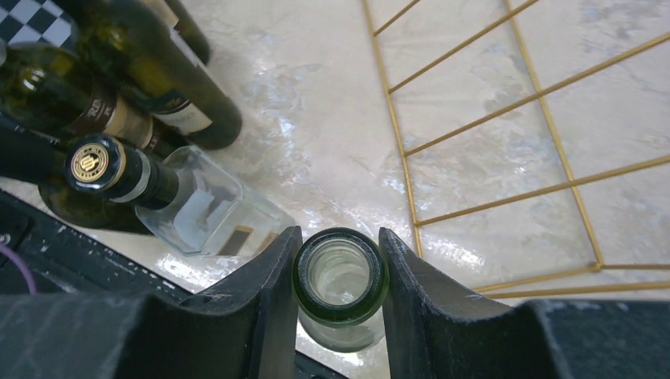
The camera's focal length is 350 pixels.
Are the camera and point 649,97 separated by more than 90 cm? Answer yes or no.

No

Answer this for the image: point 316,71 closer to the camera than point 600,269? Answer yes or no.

No

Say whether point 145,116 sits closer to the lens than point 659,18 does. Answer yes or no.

Yes

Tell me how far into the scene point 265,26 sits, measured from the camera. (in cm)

49.9 cm

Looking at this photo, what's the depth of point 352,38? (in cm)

48.1 cm

